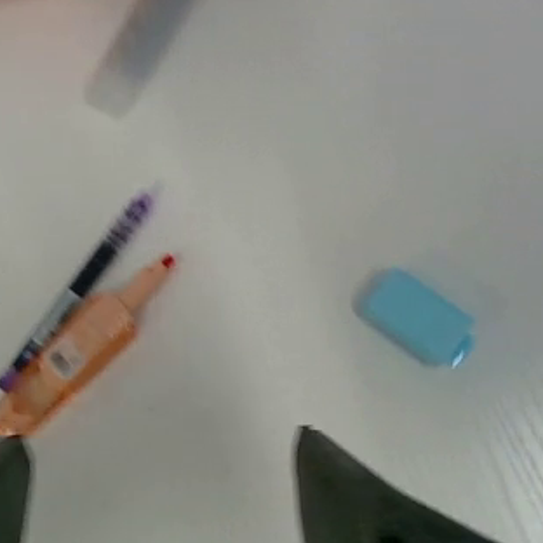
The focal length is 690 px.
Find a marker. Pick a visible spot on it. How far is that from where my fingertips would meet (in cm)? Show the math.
Where the fingertips would meet: pixel (161, 445), depth ≈ 14.9 cm
Marker: pixel (138, 211), depth ≈ 32.3 cm
Ahead = object depth - fingertip depth = 32.3 - 14.9 = 17.4 cm
Right of the fingertips ≈ -1.7 cm
Down from the fingertips ≈ -8.7 cm
Straight-line distance = √(ahead² + right² + down²) = √(17.4² + (-1.7)² + (-8.7)²) = 19.5 cm
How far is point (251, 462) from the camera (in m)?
0.296
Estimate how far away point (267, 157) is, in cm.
31.1
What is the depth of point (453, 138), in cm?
28.9
